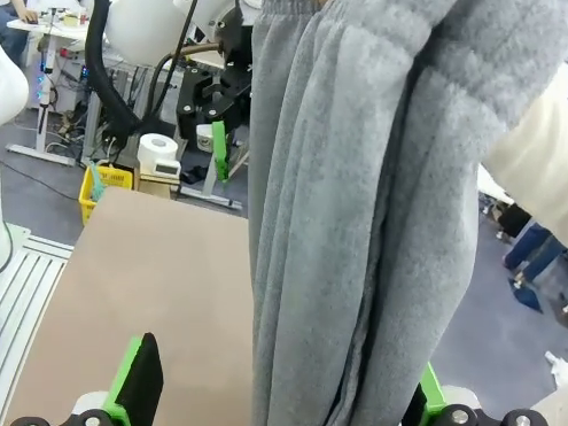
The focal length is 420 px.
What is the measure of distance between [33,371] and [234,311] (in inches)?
13.61

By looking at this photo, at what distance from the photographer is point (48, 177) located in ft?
7.11

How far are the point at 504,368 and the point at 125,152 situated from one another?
2.63 meters

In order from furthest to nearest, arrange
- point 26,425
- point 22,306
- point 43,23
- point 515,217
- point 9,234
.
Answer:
point 515,217 > point 43,23 > point 9,234 > point 22,306 > point 26,425

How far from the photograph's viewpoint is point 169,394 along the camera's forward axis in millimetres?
516

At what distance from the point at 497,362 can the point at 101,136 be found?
2.81 meters

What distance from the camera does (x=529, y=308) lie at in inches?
111.24

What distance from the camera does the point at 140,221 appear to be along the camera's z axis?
2.625 ft

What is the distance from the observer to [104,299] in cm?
60.8

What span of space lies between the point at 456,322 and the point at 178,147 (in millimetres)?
1945

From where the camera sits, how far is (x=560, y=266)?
377.3 cm

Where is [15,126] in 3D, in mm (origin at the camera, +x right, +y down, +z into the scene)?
(-1870, -619, 2449)

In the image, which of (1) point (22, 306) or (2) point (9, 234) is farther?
(2) point (9, 234)

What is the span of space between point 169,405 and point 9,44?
2606mm

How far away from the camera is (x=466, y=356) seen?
7.031 feet

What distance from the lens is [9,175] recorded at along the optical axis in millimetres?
2038

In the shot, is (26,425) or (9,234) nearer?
(26,425)

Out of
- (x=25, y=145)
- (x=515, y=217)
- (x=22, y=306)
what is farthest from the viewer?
(x=515, y=217)

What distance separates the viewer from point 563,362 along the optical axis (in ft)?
7.59

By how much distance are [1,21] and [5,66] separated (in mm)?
2076

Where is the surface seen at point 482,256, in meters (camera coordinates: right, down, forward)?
(1.699, 0.361, 3.279)

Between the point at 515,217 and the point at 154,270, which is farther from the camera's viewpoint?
the point at 515,217

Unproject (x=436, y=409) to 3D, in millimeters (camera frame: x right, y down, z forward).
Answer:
(39, 50, 93)
